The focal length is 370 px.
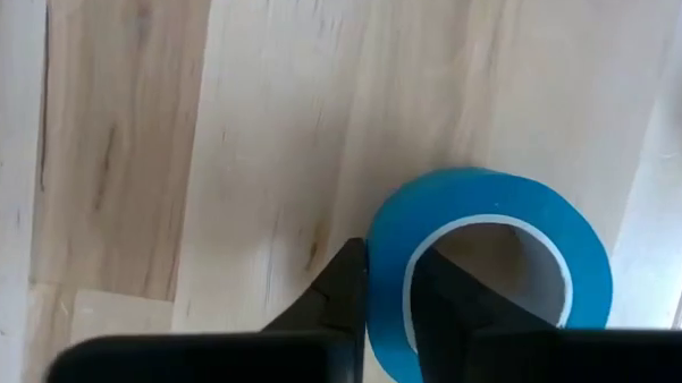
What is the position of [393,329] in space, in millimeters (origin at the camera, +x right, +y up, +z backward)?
(13, -35, -92)

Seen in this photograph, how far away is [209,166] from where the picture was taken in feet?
0.366

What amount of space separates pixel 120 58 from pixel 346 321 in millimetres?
99

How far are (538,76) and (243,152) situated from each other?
0.300ft

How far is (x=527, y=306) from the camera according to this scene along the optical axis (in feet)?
0.352

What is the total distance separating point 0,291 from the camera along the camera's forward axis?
0.116 m

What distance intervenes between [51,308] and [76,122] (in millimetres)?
58

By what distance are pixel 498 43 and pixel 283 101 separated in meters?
0.066

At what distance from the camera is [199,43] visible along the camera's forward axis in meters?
0.107

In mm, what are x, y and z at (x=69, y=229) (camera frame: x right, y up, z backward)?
(-82, -12, -113)

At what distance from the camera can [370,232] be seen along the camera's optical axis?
4.24 inches

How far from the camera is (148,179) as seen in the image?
0.112m

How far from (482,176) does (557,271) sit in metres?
0.032

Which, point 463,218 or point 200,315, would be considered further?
point 200,315

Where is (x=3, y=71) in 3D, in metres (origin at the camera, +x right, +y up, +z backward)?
(-0.096, 0.034, -0.108)

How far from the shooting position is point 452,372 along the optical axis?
0.067 metres

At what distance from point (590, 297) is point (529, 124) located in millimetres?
52

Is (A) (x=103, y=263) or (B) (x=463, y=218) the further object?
(A) (x=103, y=263)

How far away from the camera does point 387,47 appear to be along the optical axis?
10.7 cm

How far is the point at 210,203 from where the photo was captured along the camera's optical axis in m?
0.113
